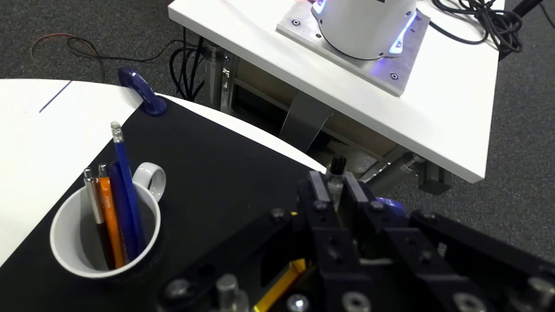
Operator: Work out whether the surface at (460,235) or the surface at (205,100) is the more distant one.
Robot: The surface at (205,100), it's more distant.
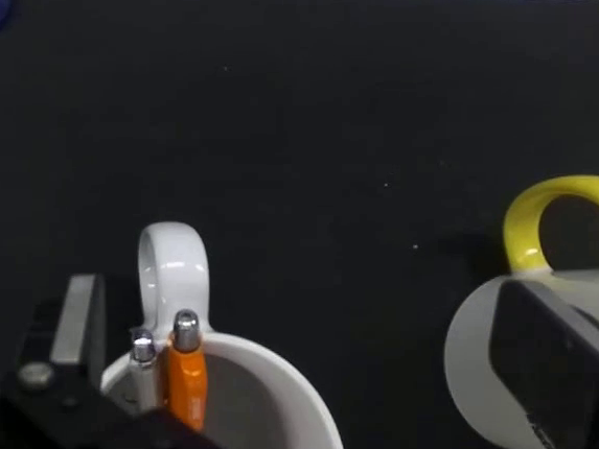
Operator: Work out whether the surface at (503,181) or the surface at (63,120) is the more distant one.
Robot: The surface at (503,181), it's more distant.
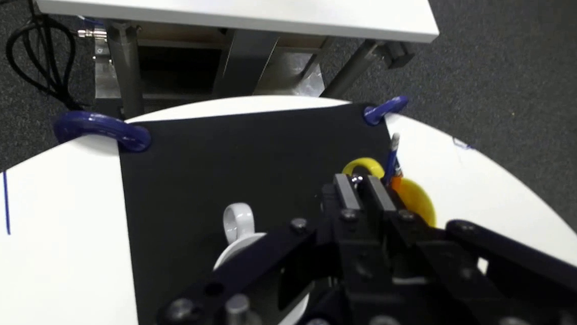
Operator: Work out whether the surface at (530,204) or the surface at (86,266) is the more distant one.
Robot: The surface at (530,204), it's more distant.
